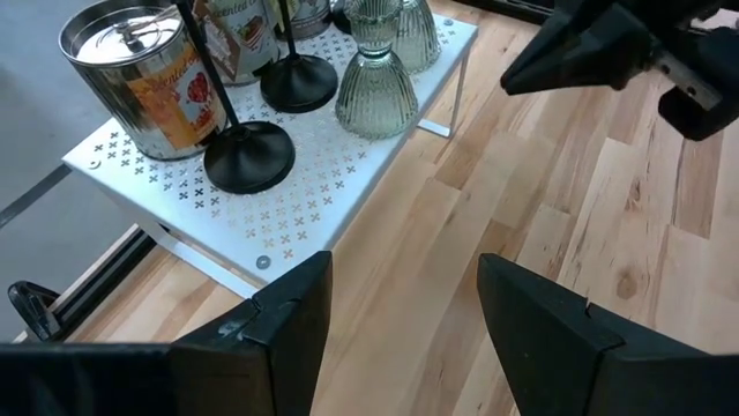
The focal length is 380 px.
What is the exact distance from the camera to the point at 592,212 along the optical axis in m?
0.441

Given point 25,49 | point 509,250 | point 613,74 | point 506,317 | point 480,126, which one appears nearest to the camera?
point 506,317

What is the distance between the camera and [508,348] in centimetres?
8.8

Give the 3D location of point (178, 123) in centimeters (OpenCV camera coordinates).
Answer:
(-14.1, -6.4, 27.0)

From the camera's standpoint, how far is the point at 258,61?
0.313 m

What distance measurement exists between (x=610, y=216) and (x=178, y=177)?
45.6 cm

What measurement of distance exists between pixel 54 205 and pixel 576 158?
1.888 meters

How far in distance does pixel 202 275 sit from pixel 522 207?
1.233ft

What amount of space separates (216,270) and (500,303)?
38.3cm

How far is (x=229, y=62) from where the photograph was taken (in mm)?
303

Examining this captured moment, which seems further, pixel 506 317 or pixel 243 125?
pixel 243 125

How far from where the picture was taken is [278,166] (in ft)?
0.916

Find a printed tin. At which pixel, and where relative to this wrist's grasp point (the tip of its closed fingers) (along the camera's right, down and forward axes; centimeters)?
[146,75], offset (-15.4, -10.5, 12.6)

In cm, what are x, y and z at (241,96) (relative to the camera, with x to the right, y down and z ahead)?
(-11.6, -10.2, 33.1)

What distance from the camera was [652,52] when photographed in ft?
0.748

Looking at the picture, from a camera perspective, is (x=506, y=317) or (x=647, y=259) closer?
(x=506, y=317)

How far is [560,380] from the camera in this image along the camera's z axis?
0.223 ft

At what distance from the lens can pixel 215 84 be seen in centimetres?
23.5
